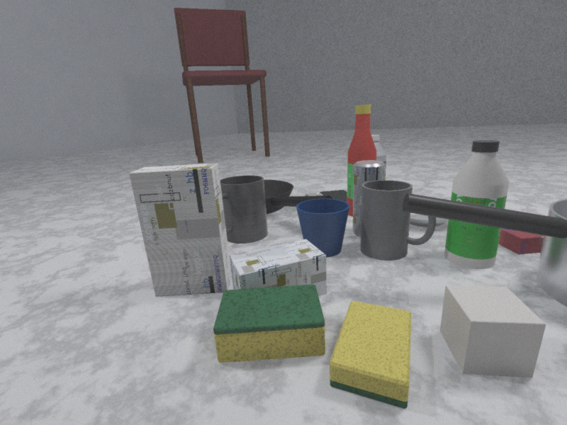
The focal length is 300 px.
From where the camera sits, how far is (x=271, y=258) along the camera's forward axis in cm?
36.1

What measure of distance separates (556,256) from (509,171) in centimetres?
82.3

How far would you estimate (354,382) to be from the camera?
0.785 ft

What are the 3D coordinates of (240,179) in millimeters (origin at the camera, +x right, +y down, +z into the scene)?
(-85, -65, 596)

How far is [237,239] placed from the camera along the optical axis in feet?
1.80

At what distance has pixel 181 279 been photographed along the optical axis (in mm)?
389

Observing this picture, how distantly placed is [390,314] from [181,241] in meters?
0.25

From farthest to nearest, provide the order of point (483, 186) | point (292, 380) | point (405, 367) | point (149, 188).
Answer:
point (483, 186)
point (149, 188)
point (292, 380)
point (405, 367)

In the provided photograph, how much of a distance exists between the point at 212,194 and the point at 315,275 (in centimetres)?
15.8

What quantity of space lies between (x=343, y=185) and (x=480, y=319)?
730mm

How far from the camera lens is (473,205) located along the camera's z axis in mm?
334

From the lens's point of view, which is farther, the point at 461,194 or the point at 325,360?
the point at 461,194

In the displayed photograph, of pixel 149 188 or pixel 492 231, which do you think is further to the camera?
pixel 492 231

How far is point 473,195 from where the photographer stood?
1.293ft

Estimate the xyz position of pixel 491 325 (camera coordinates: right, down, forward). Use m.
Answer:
(0.166, 0.090, 0.238)

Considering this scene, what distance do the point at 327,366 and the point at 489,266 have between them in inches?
11.64

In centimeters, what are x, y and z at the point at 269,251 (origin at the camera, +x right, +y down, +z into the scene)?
(-1.8, 5.0, 38.1)

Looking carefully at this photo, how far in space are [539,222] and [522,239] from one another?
148mm

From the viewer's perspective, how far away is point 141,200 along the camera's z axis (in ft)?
1.17

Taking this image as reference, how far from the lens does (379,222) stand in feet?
1.45

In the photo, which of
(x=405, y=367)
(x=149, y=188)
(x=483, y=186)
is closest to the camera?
(x=405, y=367)

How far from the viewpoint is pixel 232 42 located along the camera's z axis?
1867mm

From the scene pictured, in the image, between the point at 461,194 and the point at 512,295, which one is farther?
the point at 461,194
